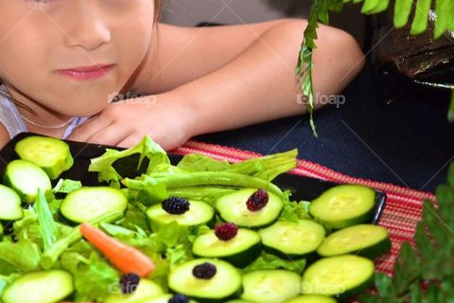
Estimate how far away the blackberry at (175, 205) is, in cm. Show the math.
Endpoints: (160, 205), (190, 206)
Physical size ≈ 2.2 cm
Apparent size = √((190 − 160)² + (206 − 205)²) = 30 px
Focal length ≈ 1020 px
Distance = focal length × physical size / apparent size = 1020 × 2.2 / 30 = 74.8 cm
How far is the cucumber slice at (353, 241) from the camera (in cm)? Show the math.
Endpoints: (320, 244), (389, 247)
Physical size ≈ 5.0 cm
Apparent size = √((389 − 320)² + (247 − 244)²) = 69 px
Distance = focal length × physical size / apparent size = 1020 × 5.0 / 69 = 73.9 cm
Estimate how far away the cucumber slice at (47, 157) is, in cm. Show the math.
Endpoints: (23, 138), (69, 168)
Physical size ≈ 4.9 cm
Apparent size = √((69 − 23)² + (168 − 138)²) = 55 px
Distance = focal length × physical size / apparent size = 1020 × 4.9 / 55 = 90.9 cm
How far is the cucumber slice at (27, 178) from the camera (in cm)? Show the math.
Endpoints: (11, 161), (44, 193)
Physical size ≈ 3.8 cm
Apparent size = √((44 − 11)² + (193 − 161)²) = 46 px
Distance = focal length × physical size / apparent size = 1020 × 3.8 / 46 = 84.3 cm
